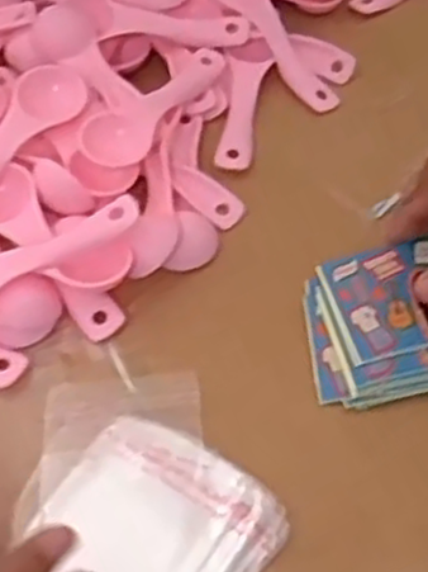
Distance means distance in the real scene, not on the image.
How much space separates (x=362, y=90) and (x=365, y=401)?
0.679 ft

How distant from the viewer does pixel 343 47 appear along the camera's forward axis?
1.801ft

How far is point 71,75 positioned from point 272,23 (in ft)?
0.42

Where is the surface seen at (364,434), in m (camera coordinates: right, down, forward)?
(0.069, 0.068, 0.410)

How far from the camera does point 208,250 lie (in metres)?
0.47

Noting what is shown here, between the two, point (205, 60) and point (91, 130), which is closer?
point (91, 130)

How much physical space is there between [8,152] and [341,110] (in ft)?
0.62

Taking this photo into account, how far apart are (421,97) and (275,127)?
0.09m

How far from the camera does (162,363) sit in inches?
17.05

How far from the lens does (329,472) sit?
15.83 inches

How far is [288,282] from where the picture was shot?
45.9 centimetres

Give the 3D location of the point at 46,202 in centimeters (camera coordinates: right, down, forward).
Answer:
(-8.4, -4.3, 47.4)

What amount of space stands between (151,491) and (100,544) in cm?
3.0

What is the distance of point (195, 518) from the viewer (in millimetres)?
390

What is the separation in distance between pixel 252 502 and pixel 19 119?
0.776 feet

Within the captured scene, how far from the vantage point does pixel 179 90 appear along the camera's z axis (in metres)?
0.52

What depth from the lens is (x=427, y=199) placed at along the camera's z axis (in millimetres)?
420

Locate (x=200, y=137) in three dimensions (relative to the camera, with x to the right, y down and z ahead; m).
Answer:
(-0.007, -0.083, 0.511)

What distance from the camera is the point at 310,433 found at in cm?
41.2
